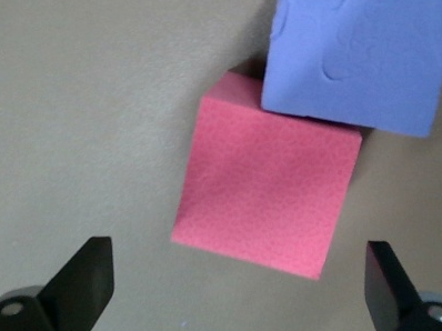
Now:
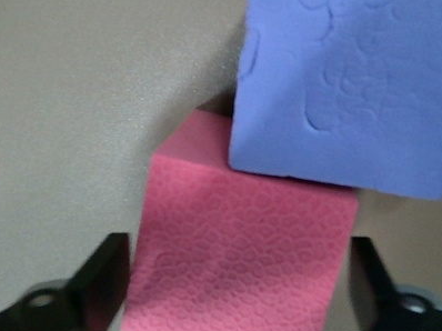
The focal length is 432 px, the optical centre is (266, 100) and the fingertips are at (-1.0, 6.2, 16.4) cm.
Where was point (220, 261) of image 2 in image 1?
[252, 183]
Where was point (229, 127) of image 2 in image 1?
[261, 78]
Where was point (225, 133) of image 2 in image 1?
[255, 87]
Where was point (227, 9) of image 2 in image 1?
out of view
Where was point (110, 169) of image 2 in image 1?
[154, 121]
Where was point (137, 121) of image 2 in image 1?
[177, 81]
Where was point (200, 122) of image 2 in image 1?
[233, 80]
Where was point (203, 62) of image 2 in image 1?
[235, 32]
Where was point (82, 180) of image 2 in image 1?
[130, 131]
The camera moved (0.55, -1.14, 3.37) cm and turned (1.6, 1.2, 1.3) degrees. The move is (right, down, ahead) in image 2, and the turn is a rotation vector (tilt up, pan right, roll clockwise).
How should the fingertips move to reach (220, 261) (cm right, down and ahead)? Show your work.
Same point in image 1: (252, 183)
Lens distortion: small
With the camera's turn undone = (252, 183) rotated by (-1.6, -1.2, -1.3) degrees = (245, 196)
Parallax in y = 196 - 261 = -65 px
Pixels from centre = 196 - 100 = 96 px
Depth = (focal length · move down - pixels from centre · move ahead) / parallax = (432 · (-1.14) - 96 · 3.37) / (-65) = (-492.48 - 323.52) / (-65) = -816 / (-65) = 12.6 cm
Right of the camera = (x - centre x) · depth / focal length = (220 - 266) · 12.6 / 432 = -1.3 cm
Down from the camera = (y - centre y) · depth / focal length = (261 - 100) · 12.6 / 432 = 4.7 cm
Offset = (right, down, depth) - fingertips = (-1.3, 4.7, 12.6) - (-1.0, 6.2, 16.4) = (-0.3, -1.5, -3.8) cm
Is that point where the fingertips would close? no
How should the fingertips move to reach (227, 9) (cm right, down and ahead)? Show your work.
Same point in image 1: out of view, so can't triangulate
Depth by eye ≈ 16.8 cm
Right of the camera = (x - centre x) · depth / focal length = (227 - 266) · 16.8 / 432 = -1.5 cm
Down from the camera = (y - centre y) · depth / focal length = (9 - 100) · 16.8 / 432 = -3.5 cm
Offset = (right, down, depth) - fingertips = (-1.5, -3.5, 16.8) - (-1.0, 6.2, 16.4) = (-0.5, -9.7, 0.4) cm
Is that point where the fingertips would close? no
